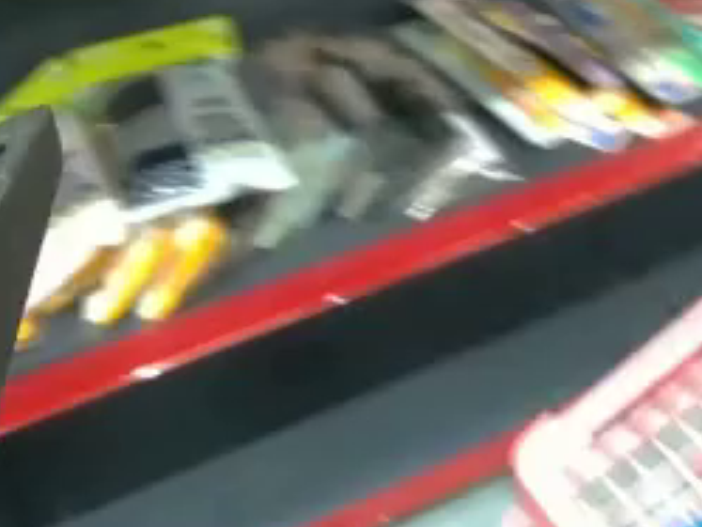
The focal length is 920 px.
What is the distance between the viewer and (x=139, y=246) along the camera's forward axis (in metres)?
0.782

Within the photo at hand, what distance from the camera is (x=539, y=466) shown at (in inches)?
19.27

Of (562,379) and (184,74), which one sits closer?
(184,74)

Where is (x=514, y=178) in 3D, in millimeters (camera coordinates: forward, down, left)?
(884, -80, -153)

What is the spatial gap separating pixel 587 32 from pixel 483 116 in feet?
0.646

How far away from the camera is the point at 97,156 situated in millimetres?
827

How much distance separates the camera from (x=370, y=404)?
1.181 meters

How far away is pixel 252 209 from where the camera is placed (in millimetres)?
814

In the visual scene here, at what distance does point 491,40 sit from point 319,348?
1.528ft

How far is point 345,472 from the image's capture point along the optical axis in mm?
1137

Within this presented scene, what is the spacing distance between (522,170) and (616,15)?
279mm

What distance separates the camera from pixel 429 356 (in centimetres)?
121.7

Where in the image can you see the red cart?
(680,412)

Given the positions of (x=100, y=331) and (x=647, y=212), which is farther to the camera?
(x=647, y=212)

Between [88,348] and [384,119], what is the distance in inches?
13.34

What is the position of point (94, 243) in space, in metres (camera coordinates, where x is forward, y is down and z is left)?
(0.781, -0.017, 0.217)

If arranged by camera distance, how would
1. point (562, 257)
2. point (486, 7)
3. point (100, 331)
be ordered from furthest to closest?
point (562, 257) → point (486, 7) → point (100, 331)

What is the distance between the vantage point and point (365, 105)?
2.931 ft
